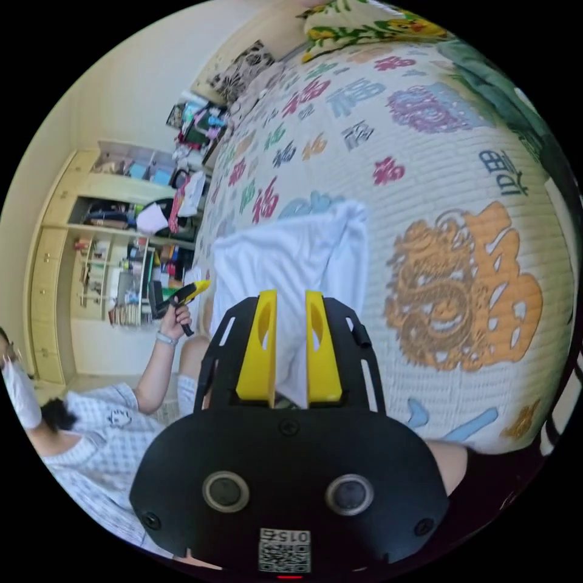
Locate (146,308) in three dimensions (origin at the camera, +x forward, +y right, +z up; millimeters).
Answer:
(1851, -2028, -183)

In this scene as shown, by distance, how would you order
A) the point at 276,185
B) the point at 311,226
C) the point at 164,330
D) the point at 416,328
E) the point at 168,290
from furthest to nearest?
the point at 168,290 > the point at 164,330 > the point at 276,185 > the point at 311,226 > the point at 416,328

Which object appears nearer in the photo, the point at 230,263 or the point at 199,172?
the point at 230,263

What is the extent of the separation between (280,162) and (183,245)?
2346 mm

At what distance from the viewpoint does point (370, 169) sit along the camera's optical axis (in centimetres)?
18.9

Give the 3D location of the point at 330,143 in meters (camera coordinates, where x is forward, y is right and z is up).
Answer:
(0.241, 0.071, 0.284)

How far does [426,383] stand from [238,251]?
46.6 centimetres

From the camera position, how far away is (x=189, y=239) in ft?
7.21

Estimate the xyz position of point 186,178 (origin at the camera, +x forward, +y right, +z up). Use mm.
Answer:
(1304, -1084, 1195)

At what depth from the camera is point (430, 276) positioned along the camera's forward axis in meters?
0.14

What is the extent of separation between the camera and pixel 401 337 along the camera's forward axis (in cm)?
15.9

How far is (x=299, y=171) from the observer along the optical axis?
29.5cm

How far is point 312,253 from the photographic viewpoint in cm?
24.8

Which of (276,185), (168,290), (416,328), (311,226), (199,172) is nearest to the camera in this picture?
(416,328)

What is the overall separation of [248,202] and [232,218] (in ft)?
0.34

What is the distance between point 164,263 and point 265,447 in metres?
2.96

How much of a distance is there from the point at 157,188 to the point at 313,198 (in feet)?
9.23

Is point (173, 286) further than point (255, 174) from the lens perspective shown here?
Yes

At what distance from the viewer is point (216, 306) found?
1.746 ft

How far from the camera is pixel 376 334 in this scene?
181 millimetres

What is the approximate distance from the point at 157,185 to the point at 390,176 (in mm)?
2981

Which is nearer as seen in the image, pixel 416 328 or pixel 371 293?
pixel 416 328

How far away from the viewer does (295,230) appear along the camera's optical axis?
0.28 meters
